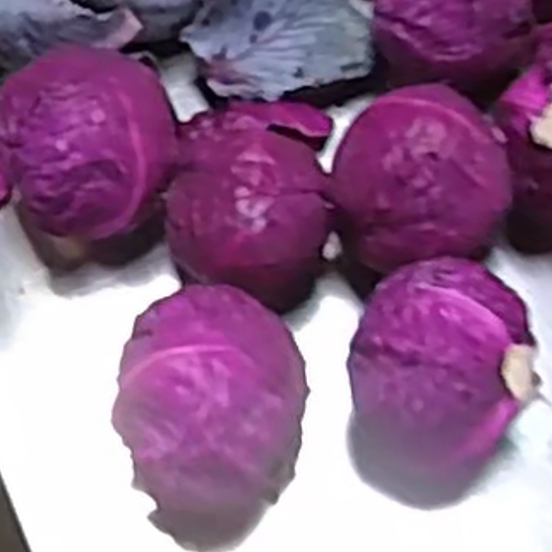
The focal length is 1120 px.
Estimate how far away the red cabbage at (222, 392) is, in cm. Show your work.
Opposite edges: (206, 286), (206, 525)
Physical size ~ 14.3 cm
Size in the image = 525 - 286 = 239 px
Depth = focal length * physical size / size in the image = 1120 * 14.3 / 239 = 67.0 cm
